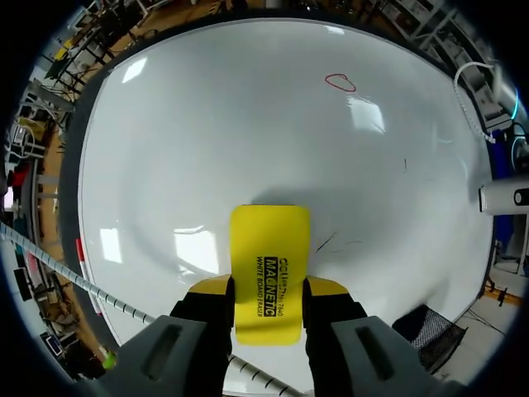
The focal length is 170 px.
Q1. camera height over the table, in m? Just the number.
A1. 0.15

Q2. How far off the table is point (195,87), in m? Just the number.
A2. 0.00

